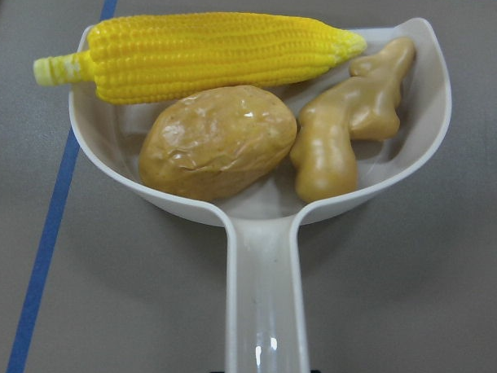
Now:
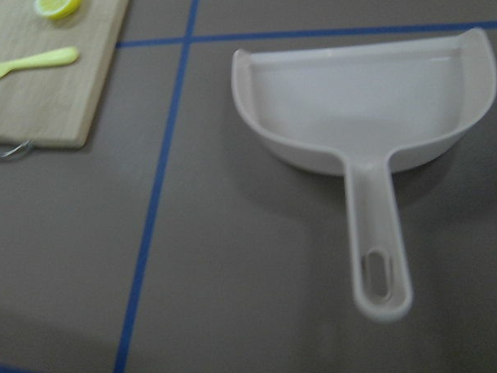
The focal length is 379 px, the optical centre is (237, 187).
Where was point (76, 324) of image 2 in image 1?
out of view
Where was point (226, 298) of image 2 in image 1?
out of view
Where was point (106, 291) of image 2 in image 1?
out of view
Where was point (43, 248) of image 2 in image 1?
out of view
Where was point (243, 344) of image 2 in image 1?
out of view
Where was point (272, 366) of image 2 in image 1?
out of view
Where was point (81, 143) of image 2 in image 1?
out of view
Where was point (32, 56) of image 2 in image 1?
out of view
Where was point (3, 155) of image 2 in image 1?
out of view
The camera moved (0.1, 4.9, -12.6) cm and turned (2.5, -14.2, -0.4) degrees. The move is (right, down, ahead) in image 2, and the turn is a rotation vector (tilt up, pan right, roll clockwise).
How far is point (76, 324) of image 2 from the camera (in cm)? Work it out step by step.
In image 1: out of view, so can't triangulate
Depth by eye ≈ 35.3 cm
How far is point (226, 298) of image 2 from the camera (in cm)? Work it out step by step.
In image 1: out of view, so can't triangulate
Depth by eye ≈ 33.1 cm
